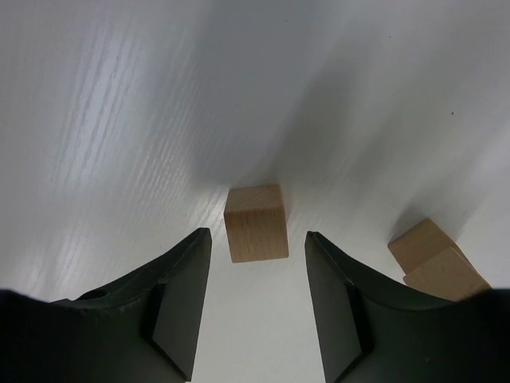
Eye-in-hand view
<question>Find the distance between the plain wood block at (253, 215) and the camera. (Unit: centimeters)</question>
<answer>Close to 15.2 centimeters.</answer>
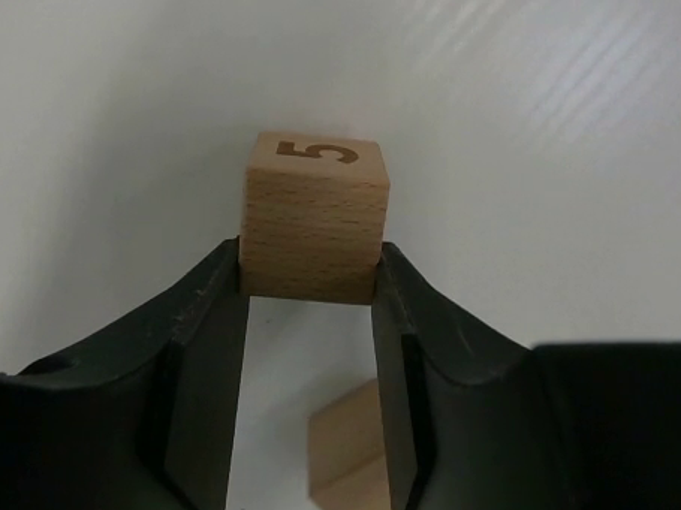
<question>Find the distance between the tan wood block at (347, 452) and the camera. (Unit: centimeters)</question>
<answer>Close to 16.1 centimeters.</answer>
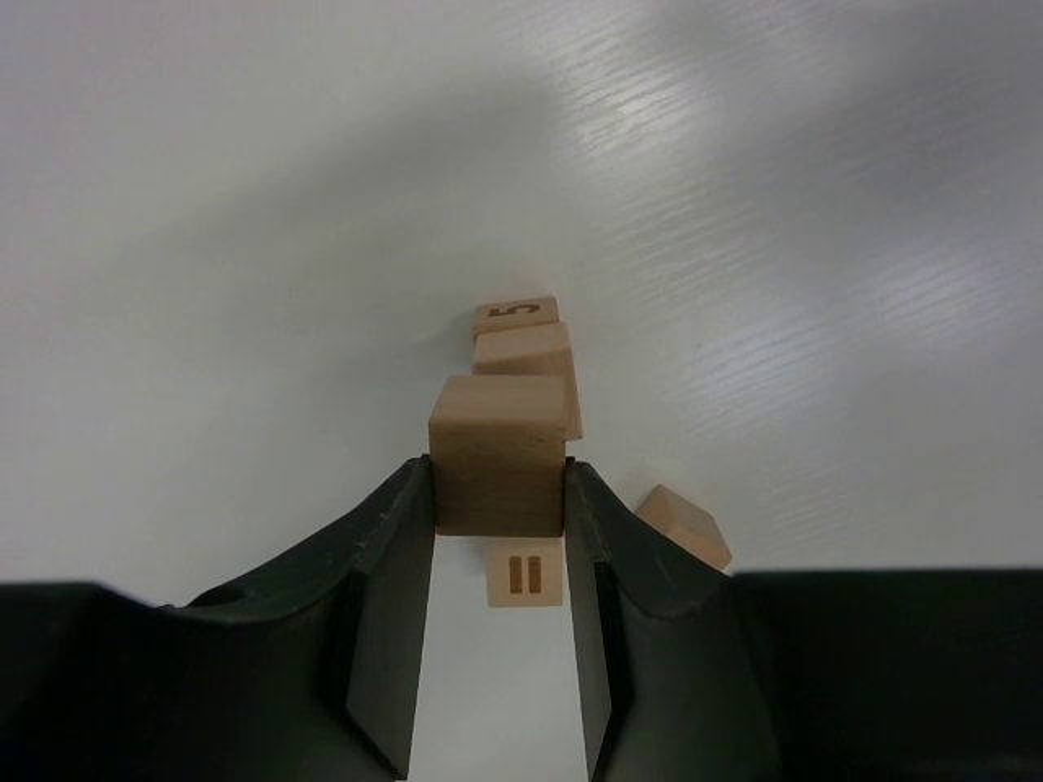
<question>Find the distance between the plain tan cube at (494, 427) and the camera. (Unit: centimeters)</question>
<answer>Close to 13.4 centimeters.</answer>
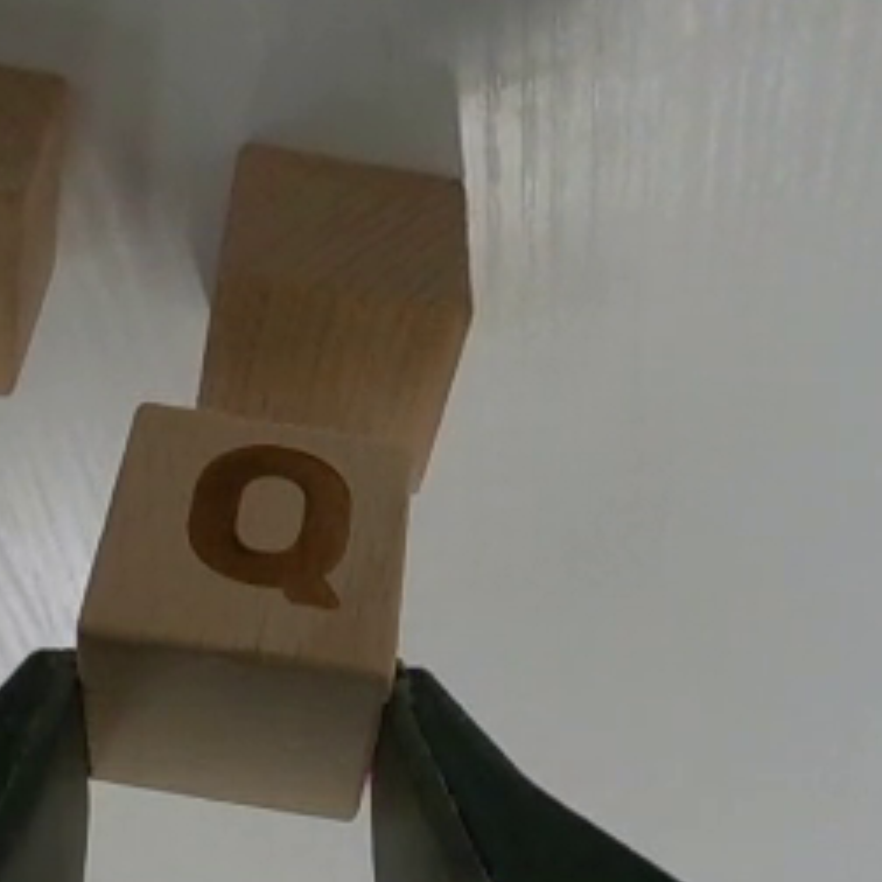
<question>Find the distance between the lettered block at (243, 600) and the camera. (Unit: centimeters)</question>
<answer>Close to 13.4 centimeters.</answer>
